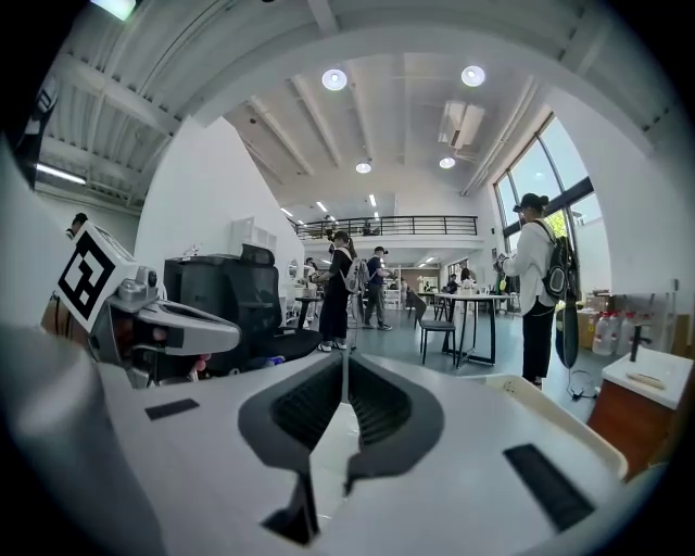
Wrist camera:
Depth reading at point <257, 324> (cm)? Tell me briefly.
The scene depth at point <257, 324> is 119 cm.

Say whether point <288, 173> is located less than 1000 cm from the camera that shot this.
Yes.

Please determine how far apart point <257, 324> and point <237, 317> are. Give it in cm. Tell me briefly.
The estimated distance from point <237, 317> to point <257, 324> is 22 cm.

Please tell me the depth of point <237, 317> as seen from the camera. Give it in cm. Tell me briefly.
The camera's distance to point <237, 317> comes out to 100 cm.

